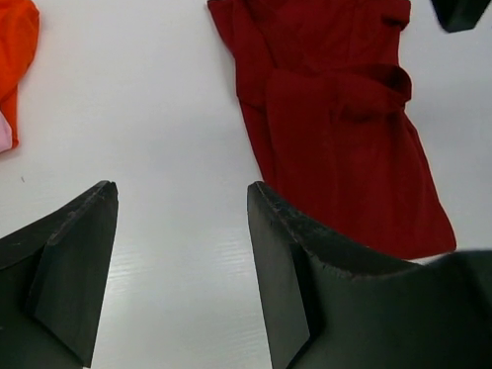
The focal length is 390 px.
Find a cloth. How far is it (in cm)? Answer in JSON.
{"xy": [324, 87], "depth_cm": 45.1}
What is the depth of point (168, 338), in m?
0.36
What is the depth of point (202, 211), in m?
0.41
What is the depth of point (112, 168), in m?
0.41
